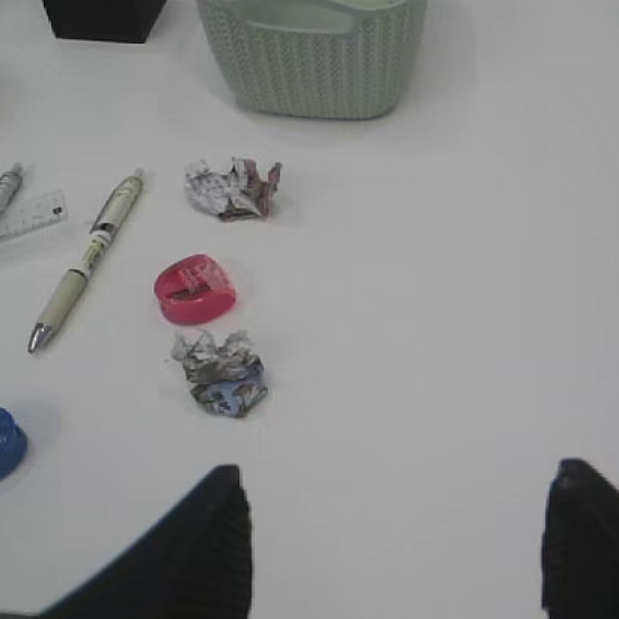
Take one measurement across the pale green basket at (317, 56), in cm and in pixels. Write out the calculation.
Real size: about 13.5 cm
Edges: (214, 57), (414, 57)
Apparent size = 414 - 214 = 200 px
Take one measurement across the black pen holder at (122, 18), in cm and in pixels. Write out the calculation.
Real size: about 7.7 cm
Edges: (50, 19), (154, 19)
Apparent size = 154 - 50 = 104 px
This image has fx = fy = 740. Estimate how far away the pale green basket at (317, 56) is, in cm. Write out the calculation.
Depth = focal length * real size / apparent size = 740 * 13.5 / 200 = 50.0 cm
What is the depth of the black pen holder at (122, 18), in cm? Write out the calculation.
Depth = focal length * real size / apparent size = 740 * 7.7 / 104 = 54.8 cm
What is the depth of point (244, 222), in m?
0.467
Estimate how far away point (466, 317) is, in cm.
42.4
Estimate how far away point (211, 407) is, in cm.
38.0
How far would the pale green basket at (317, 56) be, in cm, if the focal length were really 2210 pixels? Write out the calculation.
Depth = focal length * real size / apparent size = 2210 * 13.5 / 200 = 149.2 cm
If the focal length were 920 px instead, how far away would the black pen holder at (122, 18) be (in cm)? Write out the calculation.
Depth = focal length * real size / apparent size = 920 * 7.7 / 104 = 68.1 cm
